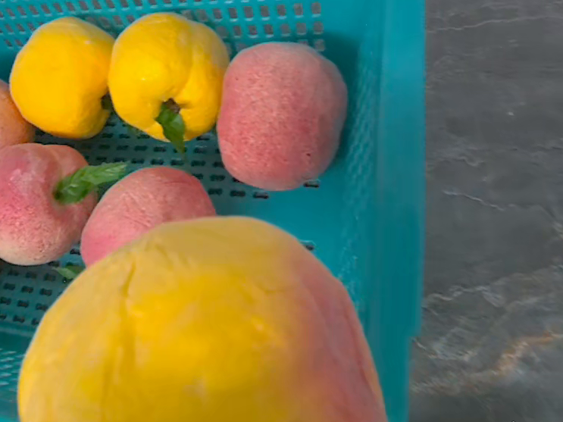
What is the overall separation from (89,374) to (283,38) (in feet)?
0.926

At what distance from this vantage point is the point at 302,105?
260mm

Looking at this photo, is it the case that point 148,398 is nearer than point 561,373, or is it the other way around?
point 148,398

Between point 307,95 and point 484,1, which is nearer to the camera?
point 307,95

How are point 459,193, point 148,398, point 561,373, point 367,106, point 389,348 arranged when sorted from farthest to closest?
1. point 459,193
2. point 561,373
3. point 367,106
4. point 389,348
5. point 148,398

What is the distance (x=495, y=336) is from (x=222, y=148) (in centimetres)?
16.3

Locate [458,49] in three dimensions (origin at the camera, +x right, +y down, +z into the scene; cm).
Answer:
(11.0, -9.7, 33.1)

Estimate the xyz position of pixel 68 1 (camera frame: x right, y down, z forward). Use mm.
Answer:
(-149, -137, 325)

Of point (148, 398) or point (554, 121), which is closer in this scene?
point (148, 398)

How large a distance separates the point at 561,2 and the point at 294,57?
0.596 feet

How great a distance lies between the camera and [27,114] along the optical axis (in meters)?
0.311

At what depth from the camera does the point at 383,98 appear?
0.212 meters

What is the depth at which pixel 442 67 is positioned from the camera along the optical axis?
0.329 metres

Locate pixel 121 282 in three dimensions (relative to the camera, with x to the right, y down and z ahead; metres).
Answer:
(-0.028, 0.011, 0.086)

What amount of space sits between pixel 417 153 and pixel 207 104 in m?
0.140

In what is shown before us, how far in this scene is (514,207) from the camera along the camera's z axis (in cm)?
29.5

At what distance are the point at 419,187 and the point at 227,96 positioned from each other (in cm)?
11.7

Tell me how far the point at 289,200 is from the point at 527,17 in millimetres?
182

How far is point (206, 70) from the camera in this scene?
0.958 feet

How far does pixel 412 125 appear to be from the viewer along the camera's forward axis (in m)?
0.207

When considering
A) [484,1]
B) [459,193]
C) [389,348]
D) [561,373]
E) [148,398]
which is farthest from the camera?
[484,1]

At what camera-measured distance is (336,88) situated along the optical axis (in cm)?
27.1

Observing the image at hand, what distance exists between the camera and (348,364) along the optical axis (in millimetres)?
89
